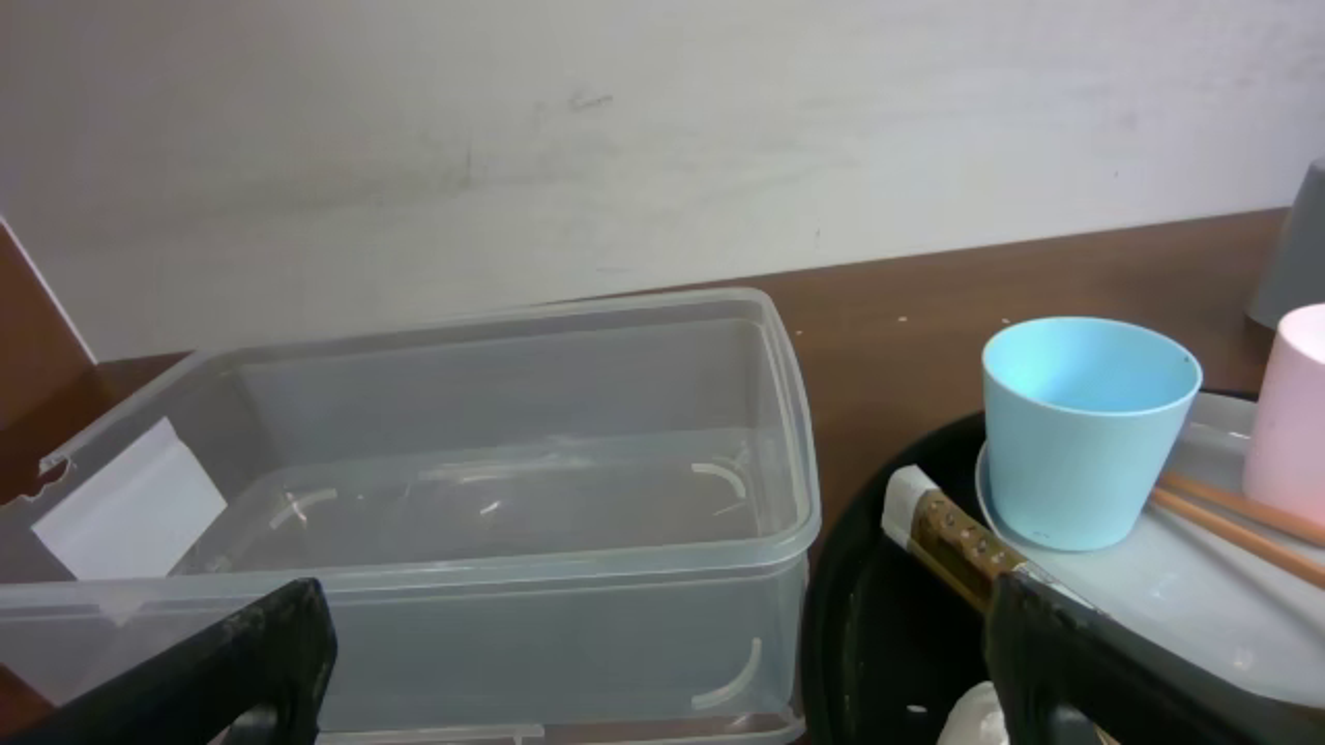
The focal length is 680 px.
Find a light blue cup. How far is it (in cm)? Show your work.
Location: (1092, 381)
Endpoints: (1093, 319), (1093, 547)
Size in the image = 547 - 319 = 228 px
Real size ≈ 10.1 cm
Distance from the camera = focal length · real size / size in the image = 680 · 10.1 / 228 = 30.1 cm
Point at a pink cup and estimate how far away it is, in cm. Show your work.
Location: (1286, 456)
Endpoints: (1284, 317), (1284, 508)
Size in the image = 508 - 317 = 191 px
Real size ≈ 8.1 cm
Distance from the camera = focal length · real size / size in the image = 680 · 8.1 / 191 = 28.8 cm
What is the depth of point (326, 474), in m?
0.416
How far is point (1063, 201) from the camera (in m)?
0.605
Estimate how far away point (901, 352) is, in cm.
47.8
